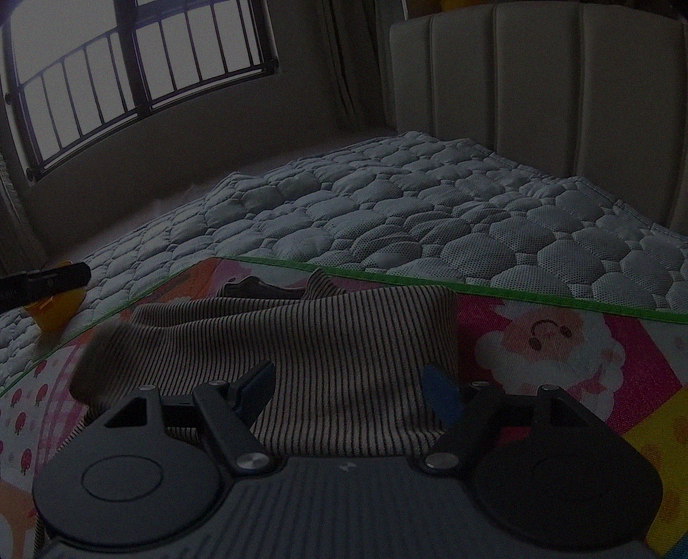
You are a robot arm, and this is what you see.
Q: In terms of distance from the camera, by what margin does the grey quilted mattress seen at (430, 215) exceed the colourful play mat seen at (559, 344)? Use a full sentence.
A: The range offset of the grey quilted mattress seen at (430, 215) beyond the colourful play mat seen at (559, 344) is 17.5 cm.
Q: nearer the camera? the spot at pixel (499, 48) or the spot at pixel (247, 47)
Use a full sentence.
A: Out of the spot at pixel (499, 48) and the spot at pixel (247, 47), closest to the camera is the spot at pixel (499, 48).
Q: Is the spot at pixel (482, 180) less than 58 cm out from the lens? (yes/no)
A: Yes
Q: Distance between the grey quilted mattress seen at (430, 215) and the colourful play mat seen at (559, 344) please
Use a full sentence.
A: A straight line from the grey quilted mattress seen at (430, 215) to the colourful play mat seen at (559, 344) would be 22.6 cm long.
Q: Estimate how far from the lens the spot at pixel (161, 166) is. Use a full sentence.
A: The spot at pixel (161, 166) is at a depth of 122.2 cm.
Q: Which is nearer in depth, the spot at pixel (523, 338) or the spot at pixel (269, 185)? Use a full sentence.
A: Between the spot at pixel (523, 338) and the spot at pixel (269, 185), the one closer to the camera is the spot at pixel (523, 338).
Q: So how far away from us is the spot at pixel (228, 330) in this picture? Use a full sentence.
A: The camera sees the spot at pixel (228, 330) at a depth of 18.5 cm.
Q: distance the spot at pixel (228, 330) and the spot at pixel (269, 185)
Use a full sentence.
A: A straight line from the spot at pixel (228, 330) to the spot at pixel (269, 185) would be 42.5 cm long.
